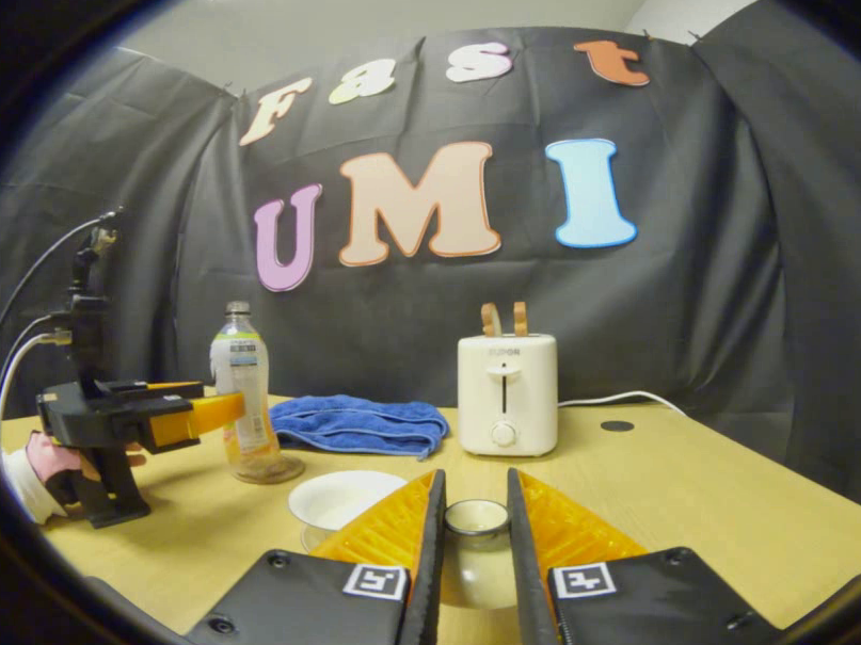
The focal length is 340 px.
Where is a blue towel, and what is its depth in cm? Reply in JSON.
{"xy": [344, 424], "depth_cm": 46.8}
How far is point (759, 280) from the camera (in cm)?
55.3
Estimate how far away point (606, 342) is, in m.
0.69
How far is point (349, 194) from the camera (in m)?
0.83
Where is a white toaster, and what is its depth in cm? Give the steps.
Position in the image: (505, 363)
Endpoints: (458, 395), (557, 395)
Size in pixels = 557 − 458 = 99 px
Real size ≈ 13.0 cm
Depth = focal length × real size / size in pixels = 340 × 13.0 / 99 = 44.6 cm
